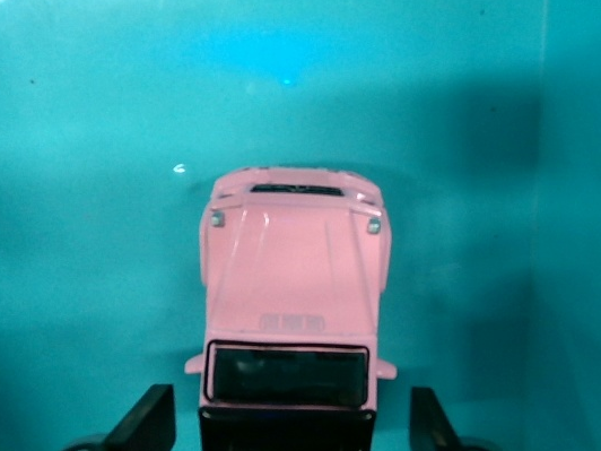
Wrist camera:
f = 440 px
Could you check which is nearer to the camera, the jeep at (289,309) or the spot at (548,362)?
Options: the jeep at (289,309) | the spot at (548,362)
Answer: the jeep at (289,309)
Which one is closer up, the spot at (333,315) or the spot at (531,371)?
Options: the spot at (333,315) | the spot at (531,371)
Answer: the spot at (333,315)
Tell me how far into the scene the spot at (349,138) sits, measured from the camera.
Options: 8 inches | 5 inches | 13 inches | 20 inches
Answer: 5 inches
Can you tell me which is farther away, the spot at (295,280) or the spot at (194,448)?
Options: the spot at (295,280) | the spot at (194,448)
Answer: the spot at (194,448)
